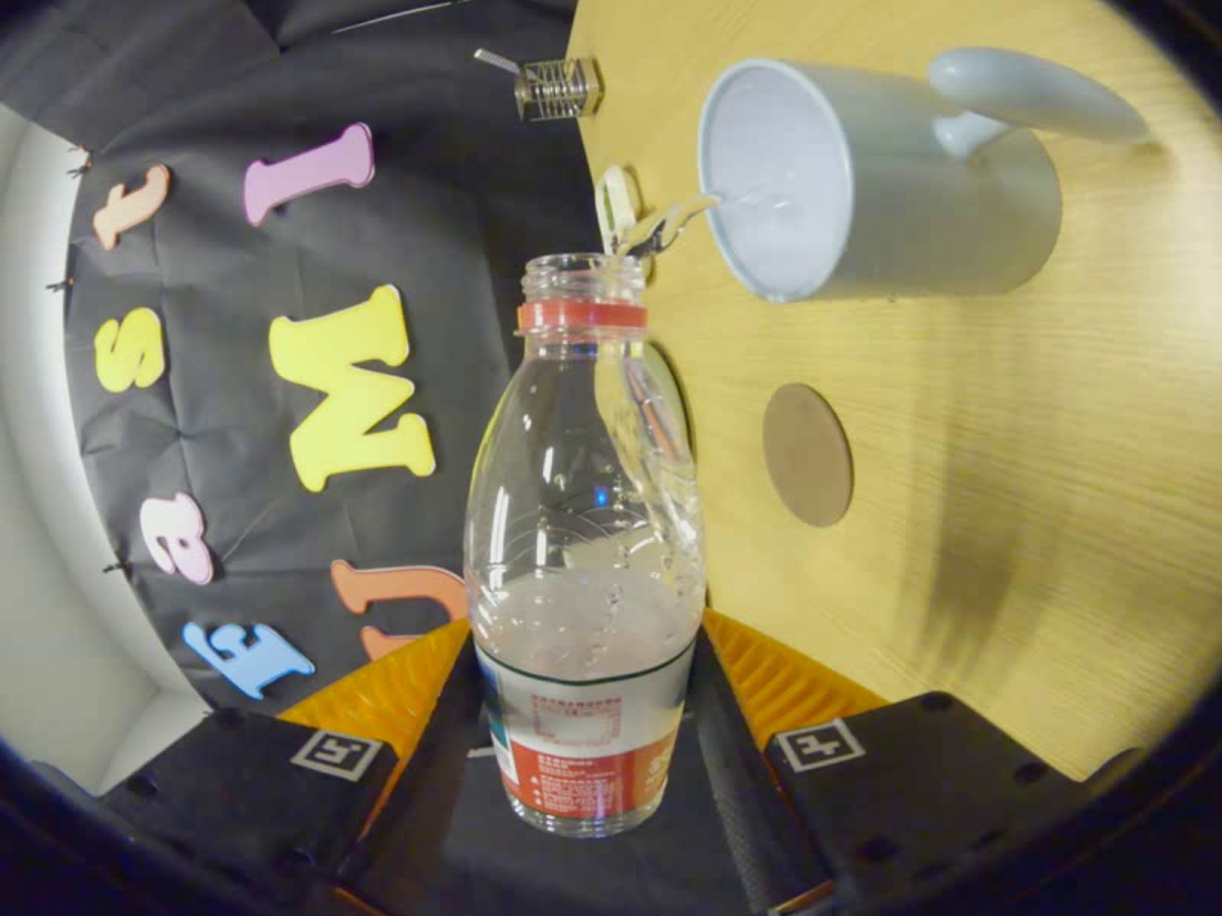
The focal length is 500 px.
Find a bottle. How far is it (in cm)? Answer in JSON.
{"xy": [586, 539], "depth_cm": 10.2}
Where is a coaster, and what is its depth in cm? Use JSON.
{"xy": [809, 454], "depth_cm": 33.8}
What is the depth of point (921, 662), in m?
0.218
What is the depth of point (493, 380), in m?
0.780
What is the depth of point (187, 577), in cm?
85.7
